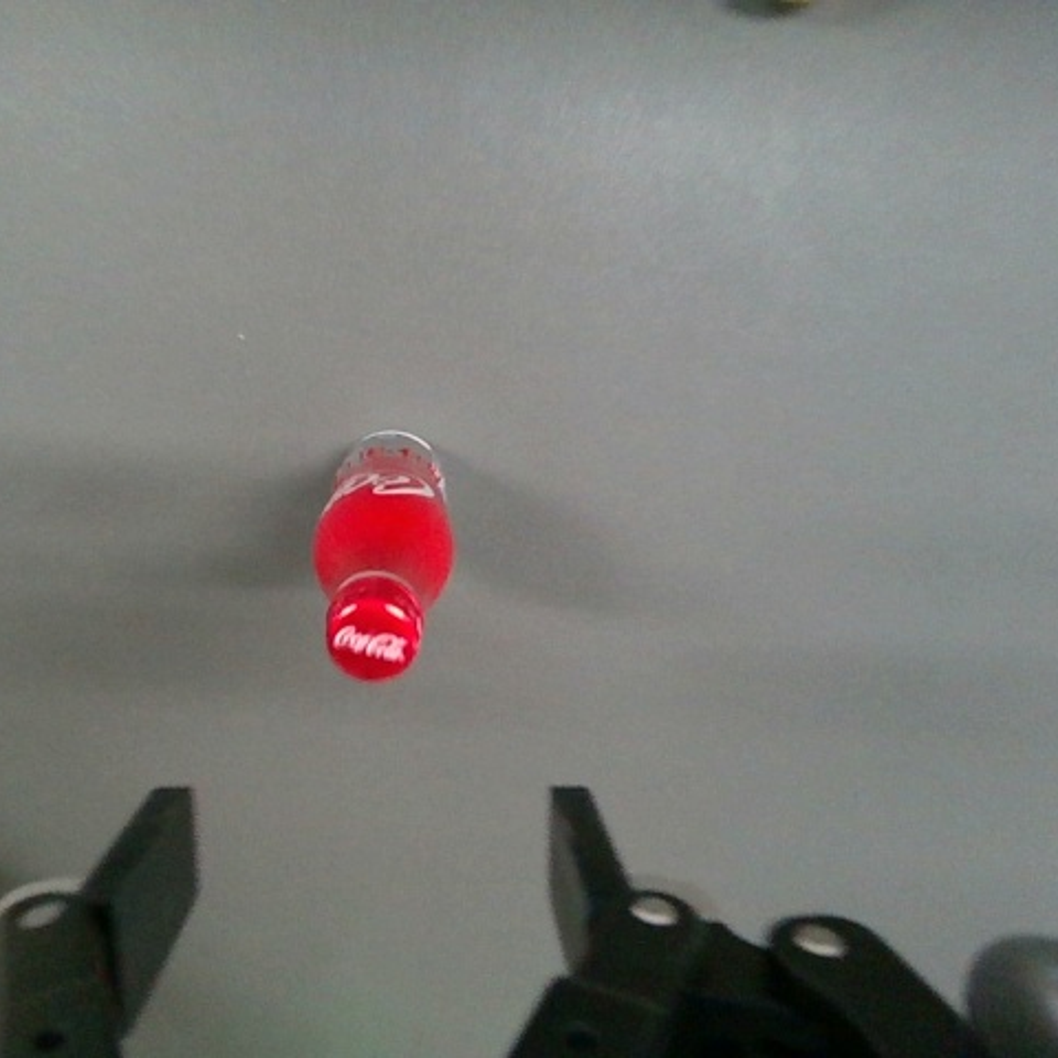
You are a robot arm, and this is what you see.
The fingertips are 27.2 cm off the work surface.
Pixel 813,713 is 0.0 cm above the work surface.
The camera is 40.5 cm above the work surface.
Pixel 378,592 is 18.1 cm above the work surface.
